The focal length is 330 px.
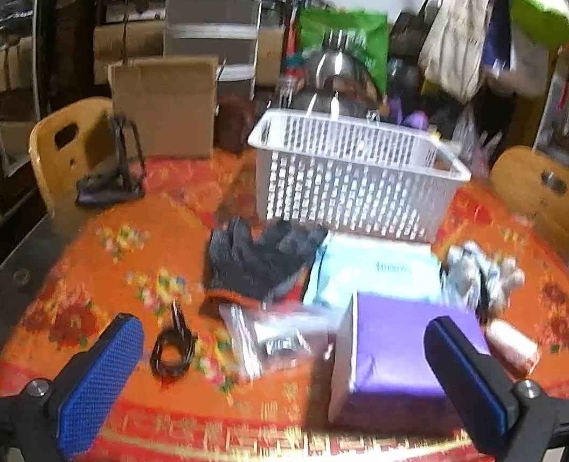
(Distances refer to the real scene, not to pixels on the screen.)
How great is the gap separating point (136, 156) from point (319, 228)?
0.436 meters

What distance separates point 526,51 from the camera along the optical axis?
71.8 cm

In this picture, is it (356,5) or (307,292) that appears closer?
(307,292)

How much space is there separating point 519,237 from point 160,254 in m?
0.609

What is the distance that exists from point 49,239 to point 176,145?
0.328 meters

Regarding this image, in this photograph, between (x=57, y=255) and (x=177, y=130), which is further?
(x=177, y=130)

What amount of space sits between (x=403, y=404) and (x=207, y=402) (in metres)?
0.153

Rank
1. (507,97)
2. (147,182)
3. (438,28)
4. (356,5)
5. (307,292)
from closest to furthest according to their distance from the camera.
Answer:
(307,292) < (147,182) < (438,28) < (507,97) < (356,5)

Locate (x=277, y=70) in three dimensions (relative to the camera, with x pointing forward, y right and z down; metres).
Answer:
(1.115, -0.026, -0.588)

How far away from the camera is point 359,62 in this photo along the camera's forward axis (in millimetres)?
612

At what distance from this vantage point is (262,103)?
75.2 centimetres

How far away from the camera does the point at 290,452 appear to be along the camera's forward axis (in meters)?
0.212

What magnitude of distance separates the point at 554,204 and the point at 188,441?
3.368 feet

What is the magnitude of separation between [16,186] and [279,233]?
83.0cm

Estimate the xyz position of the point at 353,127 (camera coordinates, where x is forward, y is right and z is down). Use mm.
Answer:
(558, 122, -182)

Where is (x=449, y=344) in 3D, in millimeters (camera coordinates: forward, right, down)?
(88, 50, 35)

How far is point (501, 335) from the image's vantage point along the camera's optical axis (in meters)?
0.287

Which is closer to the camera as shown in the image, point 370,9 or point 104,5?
point 104,5

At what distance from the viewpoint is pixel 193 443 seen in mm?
208

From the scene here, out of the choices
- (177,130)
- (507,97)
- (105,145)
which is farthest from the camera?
(507,97)

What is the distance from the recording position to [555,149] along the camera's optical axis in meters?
1.661

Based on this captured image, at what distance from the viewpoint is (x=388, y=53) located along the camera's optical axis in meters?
1.230

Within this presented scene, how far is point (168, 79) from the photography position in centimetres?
54.3
